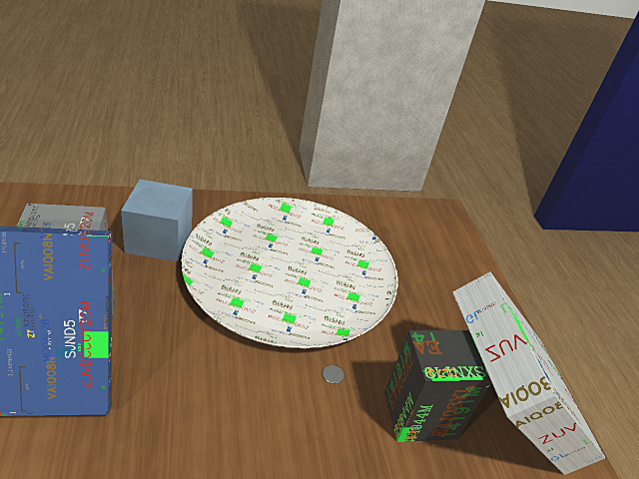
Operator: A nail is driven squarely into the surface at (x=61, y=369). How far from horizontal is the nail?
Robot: 26 degrees
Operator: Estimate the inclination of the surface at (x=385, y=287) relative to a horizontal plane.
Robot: 22 degrees
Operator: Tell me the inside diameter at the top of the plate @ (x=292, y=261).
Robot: 23.5 cm
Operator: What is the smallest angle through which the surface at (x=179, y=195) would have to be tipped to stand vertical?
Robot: 90 degrees
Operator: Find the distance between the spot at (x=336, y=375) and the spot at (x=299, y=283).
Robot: 12.1 cm
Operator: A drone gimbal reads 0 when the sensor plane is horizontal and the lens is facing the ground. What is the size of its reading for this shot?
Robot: 51 degrees
